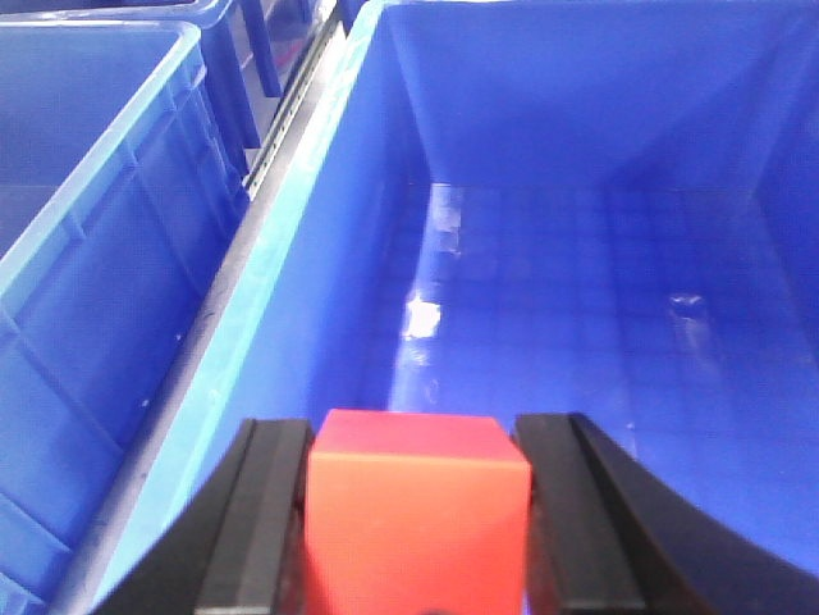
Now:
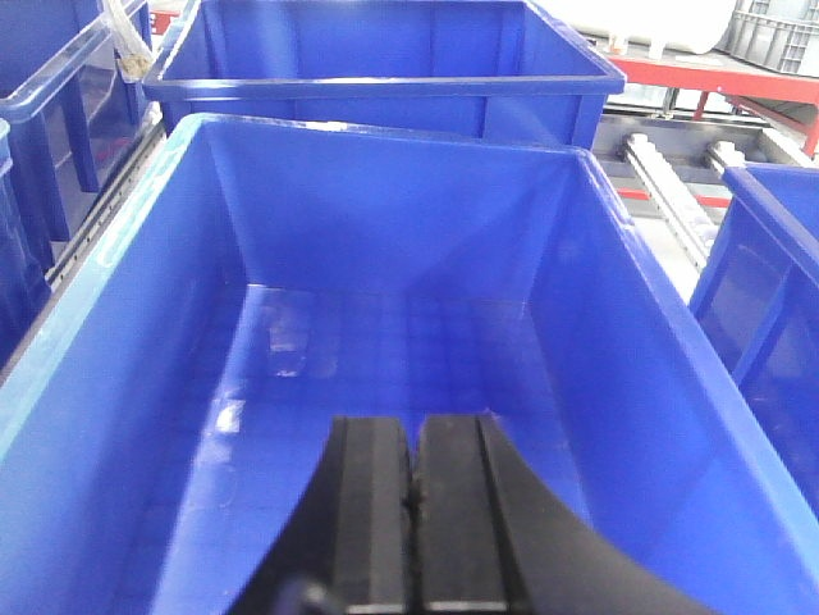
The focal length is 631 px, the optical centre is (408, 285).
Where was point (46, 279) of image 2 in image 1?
[244, 187]
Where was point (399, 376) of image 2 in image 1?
[602, 279]
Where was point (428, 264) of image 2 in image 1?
[631, 152]
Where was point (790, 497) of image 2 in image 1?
out of view
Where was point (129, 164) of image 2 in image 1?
[305, 65]
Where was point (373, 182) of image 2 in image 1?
[570, 59]
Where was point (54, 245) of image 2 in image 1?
[247, 152]
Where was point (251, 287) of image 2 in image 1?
[435, 187]
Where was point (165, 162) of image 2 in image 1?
[352, 54]
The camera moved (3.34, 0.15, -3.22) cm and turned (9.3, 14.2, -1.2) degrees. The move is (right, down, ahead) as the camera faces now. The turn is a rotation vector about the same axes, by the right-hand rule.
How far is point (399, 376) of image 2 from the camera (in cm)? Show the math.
Same point in image 1: (602, 279)
Lens distortion: small
Corrected for the turn = (602, 279) rotated by (-9.3, -14.2, 1.2) degrees = (440, 383)
Parallax in x = 440 − 399 = 41 px
Pixels from centre = 440 − 408 = 32 px
Depth = (focal length × move right − pixels from centre × move ahead) / parallax = (631 × 3.34 − 32 × (-3.22)) / 41 = (2107.54 − (-103.04)) / 41 = 2210.58 / 41 = 53.9 cm
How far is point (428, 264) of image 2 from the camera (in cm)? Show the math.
Same point in image 1: (631, 152)
Lens distortion: small
Corrected for the turn = (631, 152) rotated by (-9.3, -14.2, 1.2) degrees = (465, 264)
Parallax in x = 465 − 428 = 37 px
Pixels from centre = 465 − 408 = 57 px
Depth = (focal length × move right − pixels from centre × move ahead) / parallax = (631 × 3.34 − 57 × (-3.22)) / 37 = (2107.54 − (-183.54)) / 37 = 2291.08 / 37 = 61.9 cm
